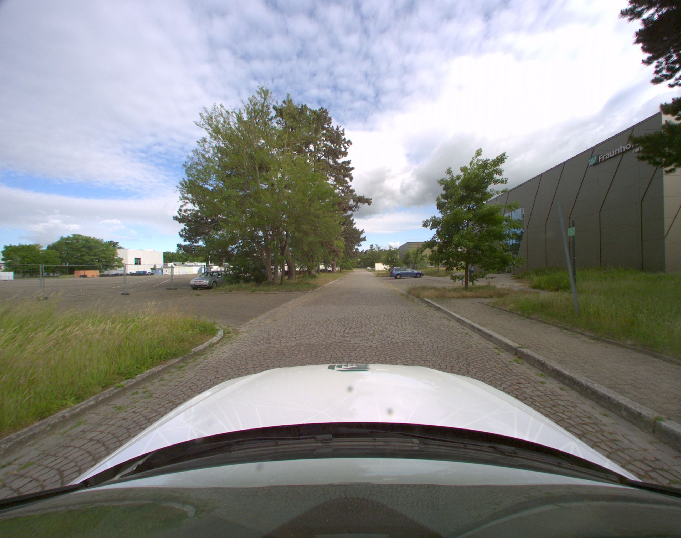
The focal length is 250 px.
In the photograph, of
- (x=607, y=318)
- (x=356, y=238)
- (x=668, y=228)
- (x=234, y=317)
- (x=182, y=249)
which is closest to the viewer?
(x=607, y=318)

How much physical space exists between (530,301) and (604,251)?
57.8 ft

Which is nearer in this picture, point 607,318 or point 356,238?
point 607,318

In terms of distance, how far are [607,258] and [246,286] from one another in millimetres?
25874

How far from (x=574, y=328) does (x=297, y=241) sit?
49.8 feet

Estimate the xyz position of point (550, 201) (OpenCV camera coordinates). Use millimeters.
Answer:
(19173, -6077, 23804)

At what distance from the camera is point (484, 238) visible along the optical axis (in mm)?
11922

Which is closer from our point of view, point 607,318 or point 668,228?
point 607,318

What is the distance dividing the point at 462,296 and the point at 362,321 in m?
6.25

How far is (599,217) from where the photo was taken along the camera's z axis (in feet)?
62.3

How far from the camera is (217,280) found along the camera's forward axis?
814 inches

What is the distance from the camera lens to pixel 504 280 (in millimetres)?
21406

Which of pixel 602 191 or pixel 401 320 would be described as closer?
pixel 401 320

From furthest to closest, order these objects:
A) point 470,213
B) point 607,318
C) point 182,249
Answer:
point 182,249
point 470,213
point 607,318

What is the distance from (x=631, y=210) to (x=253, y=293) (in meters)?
25.4

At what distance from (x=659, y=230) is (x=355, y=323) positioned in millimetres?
20493

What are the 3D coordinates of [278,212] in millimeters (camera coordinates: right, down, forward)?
(-3847, -3129, 14566)

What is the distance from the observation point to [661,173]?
7.28m

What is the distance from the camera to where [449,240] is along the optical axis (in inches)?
539

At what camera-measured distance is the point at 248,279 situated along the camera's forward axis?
19.2 m

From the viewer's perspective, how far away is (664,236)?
49.1 ft

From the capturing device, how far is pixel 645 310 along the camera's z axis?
5.52 metres

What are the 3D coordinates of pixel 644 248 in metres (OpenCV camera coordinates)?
(18.77, -1.16, 16.00)
